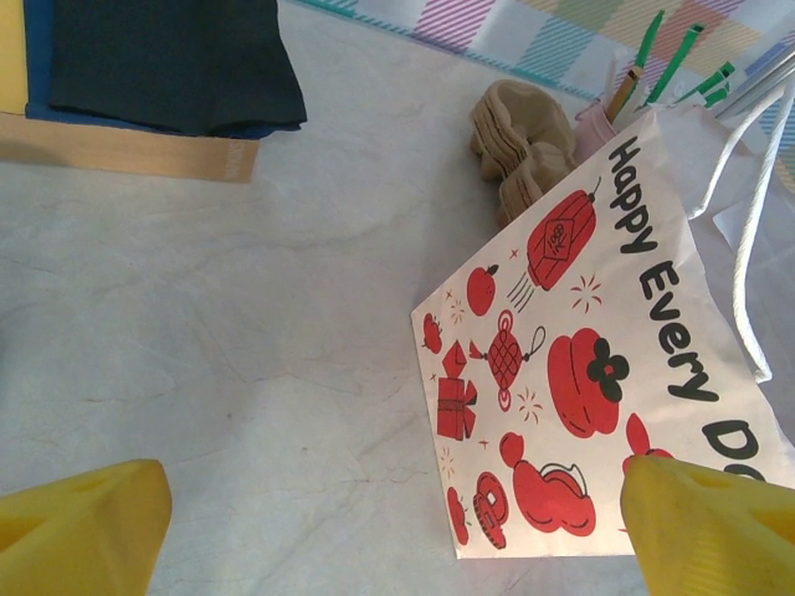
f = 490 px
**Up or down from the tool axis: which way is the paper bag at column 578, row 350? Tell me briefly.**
Move down.

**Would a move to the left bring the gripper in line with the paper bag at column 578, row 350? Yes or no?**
no

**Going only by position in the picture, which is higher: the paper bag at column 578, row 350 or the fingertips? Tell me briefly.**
The paper bag at column 578, row 350 is higher in the picture.

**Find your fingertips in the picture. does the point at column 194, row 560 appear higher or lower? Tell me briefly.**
The point at column 194, row 560 is lower in the picture.

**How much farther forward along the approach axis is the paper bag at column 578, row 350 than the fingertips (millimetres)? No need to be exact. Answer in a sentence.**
To be level with the paper bag at column 578, row 350, the gripper must still advance 152 millimeters.

